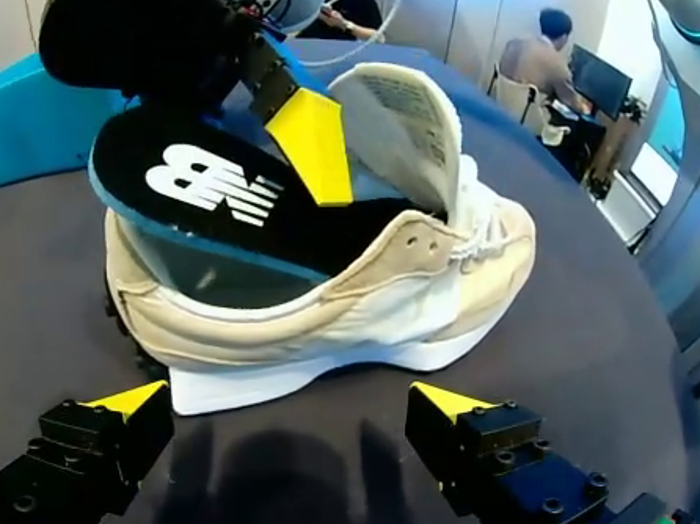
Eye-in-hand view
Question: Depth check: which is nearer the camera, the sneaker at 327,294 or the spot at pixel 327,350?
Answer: sneaker at 327,294

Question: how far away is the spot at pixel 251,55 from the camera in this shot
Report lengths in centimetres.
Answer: 11.6

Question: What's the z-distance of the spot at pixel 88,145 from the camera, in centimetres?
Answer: 27.3

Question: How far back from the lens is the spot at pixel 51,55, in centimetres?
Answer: 7.2

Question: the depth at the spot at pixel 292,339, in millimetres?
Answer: 128

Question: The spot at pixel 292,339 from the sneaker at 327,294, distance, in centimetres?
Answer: 2.4

